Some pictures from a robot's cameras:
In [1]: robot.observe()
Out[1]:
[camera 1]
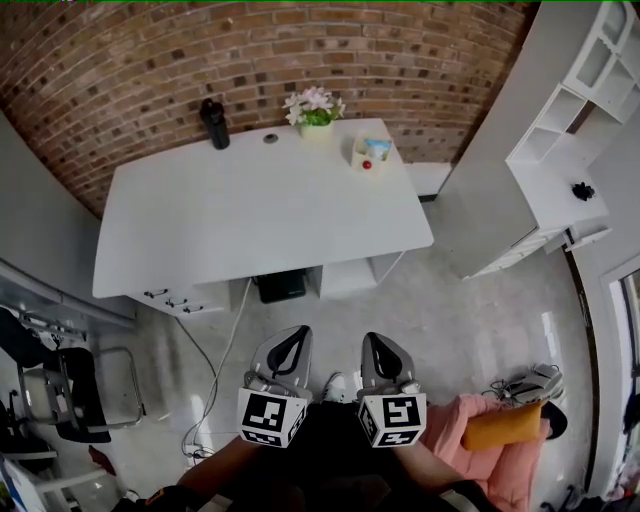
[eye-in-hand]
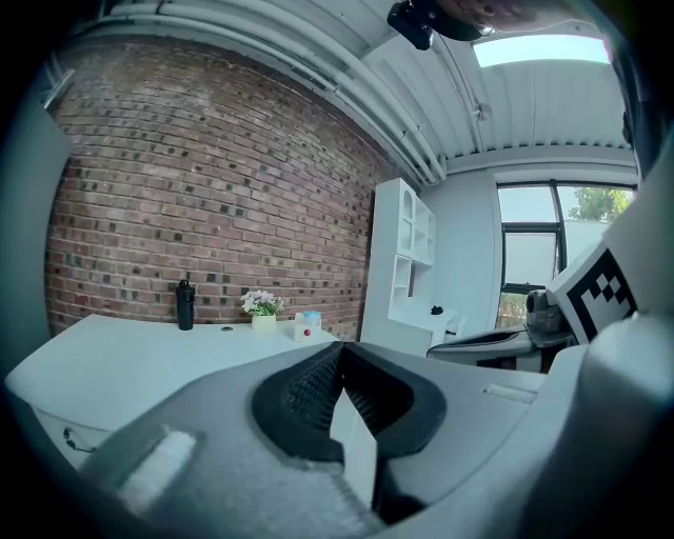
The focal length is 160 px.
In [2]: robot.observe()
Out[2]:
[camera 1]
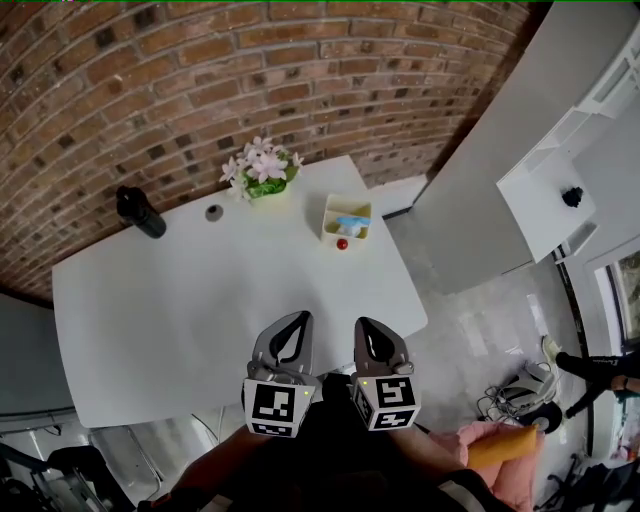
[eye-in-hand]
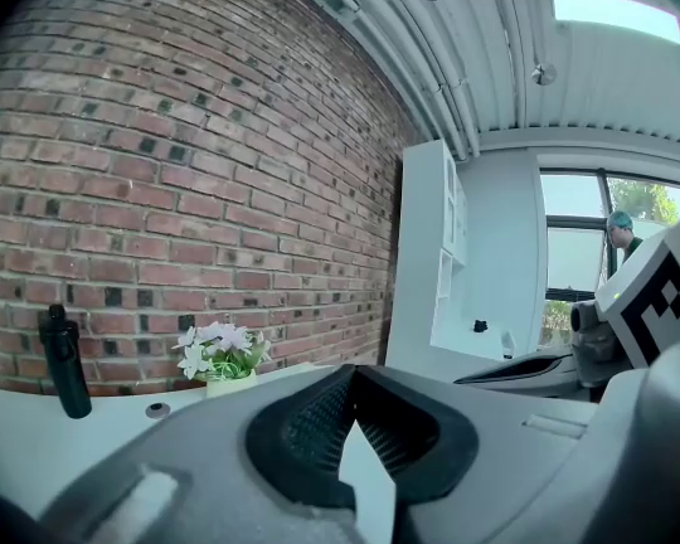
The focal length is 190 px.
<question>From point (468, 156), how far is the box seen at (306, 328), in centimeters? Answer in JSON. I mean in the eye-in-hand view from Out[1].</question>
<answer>{"estimate_cm": 286}</answer>
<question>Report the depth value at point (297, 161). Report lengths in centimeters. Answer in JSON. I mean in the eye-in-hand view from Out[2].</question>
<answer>{"estimate_cm": 59}</answer>
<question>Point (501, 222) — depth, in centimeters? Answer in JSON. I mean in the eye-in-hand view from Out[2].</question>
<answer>{"estimate_cm": 154}</answer>
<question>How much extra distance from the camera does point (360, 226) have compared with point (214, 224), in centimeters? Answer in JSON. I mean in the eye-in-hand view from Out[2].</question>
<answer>{"estimate_cm": 44}</answer>
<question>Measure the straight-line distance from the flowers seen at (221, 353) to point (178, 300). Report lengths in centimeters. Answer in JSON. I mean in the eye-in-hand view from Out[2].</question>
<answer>{"estimate_cm": 18}</answer>
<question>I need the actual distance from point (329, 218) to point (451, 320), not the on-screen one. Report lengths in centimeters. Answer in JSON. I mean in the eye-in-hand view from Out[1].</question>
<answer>{"estimate_cm": 138}</answer>
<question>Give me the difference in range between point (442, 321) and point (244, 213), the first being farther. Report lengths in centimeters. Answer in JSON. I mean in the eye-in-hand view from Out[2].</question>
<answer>{"estimate_cm": 56}</answer>
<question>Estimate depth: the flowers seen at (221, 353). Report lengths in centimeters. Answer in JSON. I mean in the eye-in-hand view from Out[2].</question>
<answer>{"estimate_cm": 35}</answer>
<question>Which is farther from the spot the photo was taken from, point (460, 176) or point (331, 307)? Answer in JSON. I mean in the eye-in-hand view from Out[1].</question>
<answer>{"estimate": "point (460, 176)"}</answer>
